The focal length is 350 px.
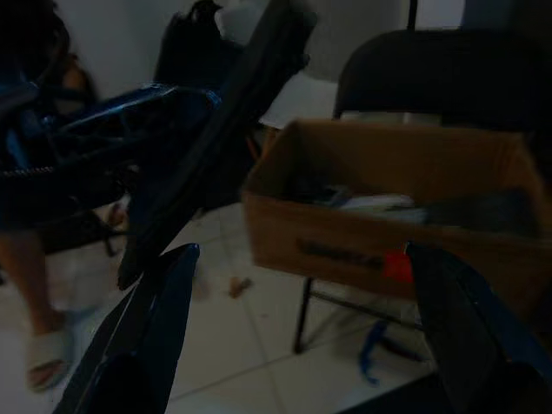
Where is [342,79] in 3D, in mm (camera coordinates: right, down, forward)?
(148, -282, 774)

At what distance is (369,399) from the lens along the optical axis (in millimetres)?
774

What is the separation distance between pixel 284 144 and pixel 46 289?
0.760 metres

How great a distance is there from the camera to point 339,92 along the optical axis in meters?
0.779

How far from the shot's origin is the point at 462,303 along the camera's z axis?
78mm

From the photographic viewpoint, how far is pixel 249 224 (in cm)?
55.3

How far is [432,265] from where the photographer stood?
0.308 ft

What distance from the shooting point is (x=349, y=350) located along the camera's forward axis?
85.1cm

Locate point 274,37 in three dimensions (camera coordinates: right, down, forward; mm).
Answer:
(0, -39, 81)

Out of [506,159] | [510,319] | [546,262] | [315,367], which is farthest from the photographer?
[315,367]

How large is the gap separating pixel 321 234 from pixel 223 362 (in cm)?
53.0

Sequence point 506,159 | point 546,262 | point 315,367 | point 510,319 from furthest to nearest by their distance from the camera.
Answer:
point 315,367 > point 506,159 > point 546,262 > point 510,319

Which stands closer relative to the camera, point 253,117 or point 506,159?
point 253,117

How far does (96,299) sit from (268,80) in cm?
116.7

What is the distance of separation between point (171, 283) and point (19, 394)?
109.3 centimetres

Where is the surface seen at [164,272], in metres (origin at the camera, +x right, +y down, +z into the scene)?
(-0.027, 0.016, 0.084)

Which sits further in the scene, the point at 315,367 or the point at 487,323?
the point at 315,367

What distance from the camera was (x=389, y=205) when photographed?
69.1 cm

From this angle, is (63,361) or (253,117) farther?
(63,361)

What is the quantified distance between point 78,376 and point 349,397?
83.8 centimetres

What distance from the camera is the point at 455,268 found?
0.086 metres

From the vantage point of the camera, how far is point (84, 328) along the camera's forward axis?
98.9 cm

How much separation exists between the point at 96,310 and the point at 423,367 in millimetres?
896
